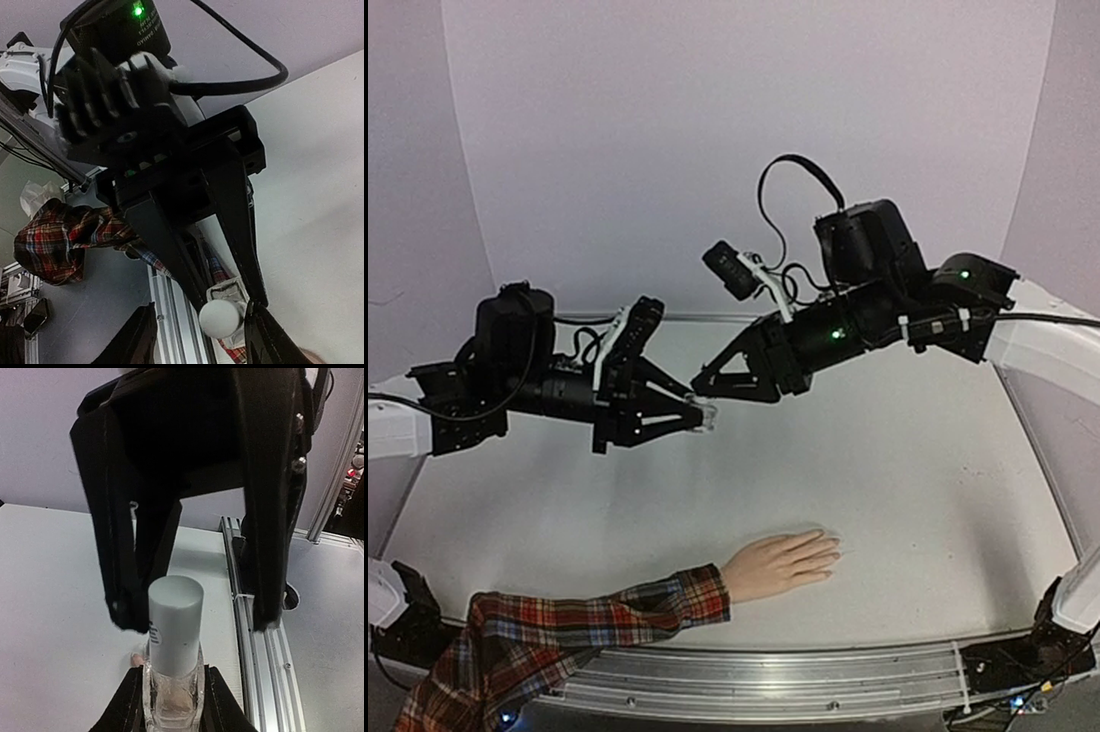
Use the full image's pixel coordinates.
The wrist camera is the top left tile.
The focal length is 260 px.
**gripper-frame offset to the cap located at x=222, y=318? Answer in inches.**
right by 0.2 inches / down by 0.0 inches / back by 0.1 inches

